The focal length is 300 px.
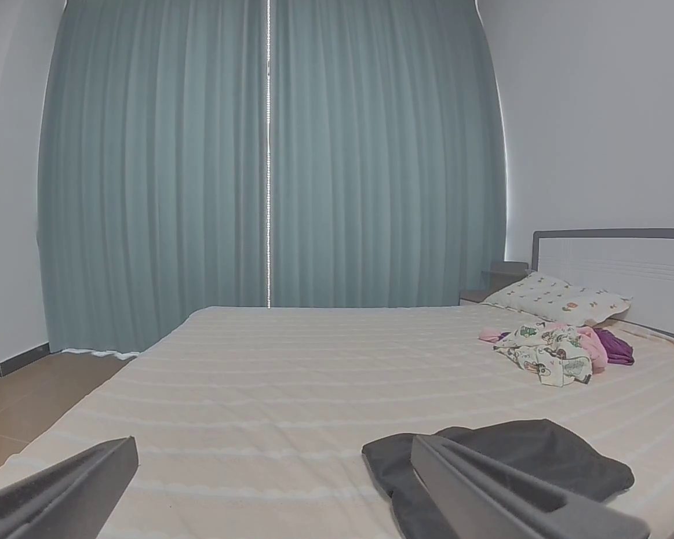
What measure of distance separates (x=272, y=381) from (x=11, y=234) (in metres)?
1.985

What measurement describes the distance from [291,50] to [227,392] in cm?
208.7

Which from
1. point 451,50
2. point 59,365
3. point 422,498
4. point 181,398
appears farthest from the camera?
point 451,50

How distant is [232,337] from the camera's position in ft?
3.072

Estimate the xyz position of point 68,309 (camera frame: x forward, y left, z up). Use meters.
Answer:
(1.548, 1.840, -0.252)

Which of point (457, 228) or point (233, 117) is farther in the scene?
point (457, 228)

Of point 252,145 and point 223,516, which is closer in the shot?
point 223,516

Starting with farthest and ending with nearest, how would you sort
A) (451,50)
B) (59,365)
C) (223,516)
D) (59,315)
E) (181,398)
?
(451,50), (59,315), (59,365), (181,398), (223,516)

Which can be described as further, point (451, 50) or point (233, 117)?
point (451, 50)

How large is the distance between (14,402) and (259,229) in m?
1.661

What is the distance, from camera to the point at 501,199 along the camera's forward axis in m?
2.125

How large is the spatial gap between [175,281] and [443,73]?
92.69 inches

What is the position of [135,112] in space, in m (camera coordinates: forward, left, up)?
(1.574, 1.261, 1.075)

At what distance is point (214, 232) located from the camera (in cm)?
174.6

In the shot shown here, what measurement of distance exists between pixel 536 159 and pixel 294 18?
183.8 cm

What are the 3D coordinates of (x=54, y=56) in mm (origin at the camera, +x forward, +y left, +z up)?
(1352, 1982, 1703)

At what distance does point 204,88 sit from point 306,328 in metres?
1.665

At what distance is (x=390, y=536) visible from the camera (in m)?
0.240

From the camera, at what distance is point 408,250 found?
2009 mm

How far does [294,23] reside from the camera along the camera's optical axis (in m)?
1.745

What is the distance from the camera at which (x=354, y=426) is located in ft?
1.497

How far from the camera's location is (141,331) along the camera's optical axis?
1.687 meters

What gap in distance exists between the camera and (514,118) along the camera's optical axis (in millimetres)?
1956
